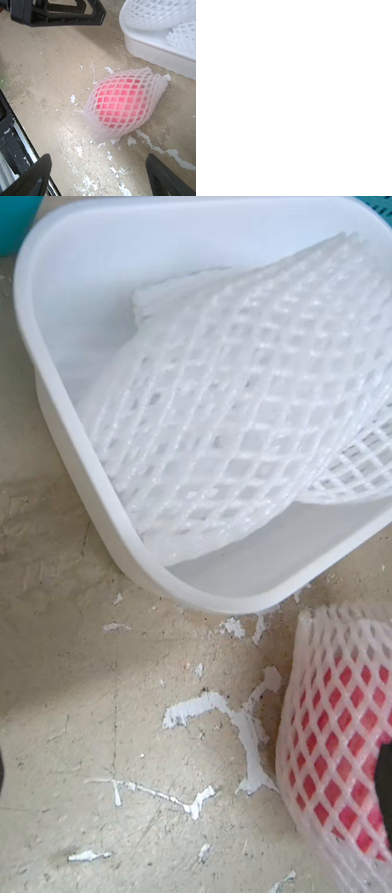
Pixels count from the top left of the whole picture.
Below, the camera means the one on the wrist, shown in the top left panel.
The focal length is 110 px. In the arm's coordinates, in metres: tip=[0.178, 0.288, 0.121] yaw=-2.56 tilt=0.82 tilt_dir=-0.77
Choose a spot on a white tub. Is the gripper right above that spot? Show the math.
White tub: pixel (179, 67)
Where the gripper would land: (112, 148)
Gap right in the image ≈ 0.116 m
Gap up in the image ≈ 0.119 m
Image right, in the arm's axes = (cos(yaw), sin(yaw)) = (cos(-2.56), sin(-2.56)) = (-0.836, -0.549)
Image up, in the arm's axes = (-sin(yaw), cos(yaw)) = (0.549, -0.836)
Move = gap right * image right + gap up * image up = 0.116 * (-0.836, -0.549) + 0.119 * (0.549, -0.836) = (-0.032, -0.163) m
Goal = tip + move = (0.178, 0.288) + (-0.032, -0.163) = (0.146, 0.125) m
Distance to move = sqrt((-0.032)^2 + (-0.163)^2) = 0.166 m
Lined up (within 0.02 m)? 0.166 >= 0.02, so no
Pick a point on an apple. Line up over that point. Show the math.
Apple: pixel (121, 103)
Where the gripper would land: (112, 148)
Gap right in the image ≈ 0.022 m
Gap up in the image ≈ 0.056 m
Image right, in the arm's axes = (cos(yaw), sin(yaw)) = (cos(-2.56), sin(-2.56)) = (-0.836, -0.549)
Image up, in the arm's axes = (-sin(yaw), cos(yaw)) = (0.549, -0.836)
Move = gap right * image right + gap up * image up = 0.022 * (-0.836, -0.549) + 0.056 * (0.549, -0.836) = (0.012, -0.059) m
Goal = tip + move = (0.178, 0.288) + (0.012, -0.059) = (0.190, 0.229) m
Distance to move = sqrt(0.012^2 + (-0.059)^2) = 0.060 m
Lined up before the move (within 0.02 m)? 0.060 >= 0.02, so no
